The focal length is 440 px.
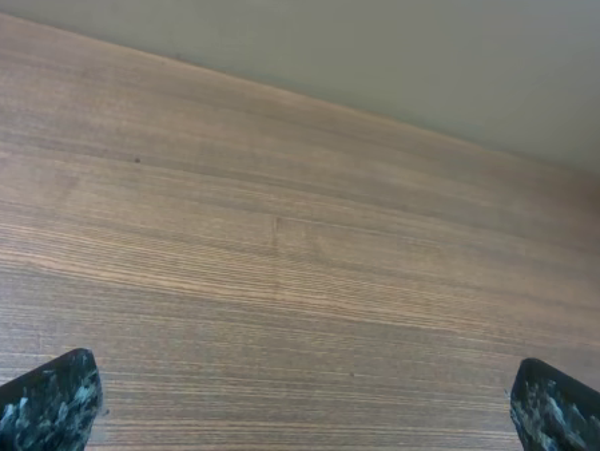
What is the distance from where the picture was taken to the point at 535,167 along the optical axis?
680 millimetres

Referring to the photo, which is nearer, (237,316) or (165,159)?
(237,316)

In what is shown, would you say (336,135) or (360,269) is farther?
(336,135)

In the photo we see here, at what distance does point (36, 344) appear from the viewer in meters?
0.243

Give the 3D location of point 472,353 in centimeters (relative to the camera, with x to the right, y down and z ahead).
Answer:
(13.6, 10.1, 33.7)

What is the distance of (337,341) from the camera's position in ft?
1.006

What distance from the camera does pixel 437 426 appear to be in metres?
0.280

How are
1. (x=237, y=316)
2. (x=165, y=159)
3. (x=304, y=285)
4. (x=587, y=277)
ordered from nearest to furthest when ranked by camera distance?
(x=237, y=316) → (x=304, y=285) → (x=165, y=159) → (x=587, y=277)

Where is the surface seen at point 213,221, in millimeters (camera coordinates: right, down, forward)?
(-71, -3, 361)

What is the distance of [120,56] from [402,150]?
371 mm

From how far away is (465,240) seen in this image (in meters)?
0.458

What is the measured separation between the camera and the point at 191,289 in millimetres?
303

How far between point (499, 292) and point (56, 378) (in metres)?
0.403

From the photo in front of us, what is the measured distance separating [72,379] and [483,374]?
313 millimetres

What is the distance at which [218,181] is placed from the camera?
40.4cm

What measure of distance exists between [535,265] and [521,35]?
334 mm

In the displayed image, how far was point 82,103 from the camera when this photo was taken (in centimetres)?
42.8

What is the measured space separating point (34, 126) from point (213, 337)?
258 mm

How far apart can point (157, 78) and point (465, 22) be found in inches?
16.00

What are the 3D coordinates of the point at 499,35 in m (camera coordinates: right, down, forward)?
(0.274, -0.261, 0.583)

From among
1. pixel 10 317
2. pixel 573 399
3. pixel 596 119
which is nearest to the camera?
pixel 573 399

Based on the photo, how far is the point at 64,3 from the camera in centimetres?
52.5

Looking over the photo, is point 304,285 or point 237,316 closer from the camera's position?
point 237,316
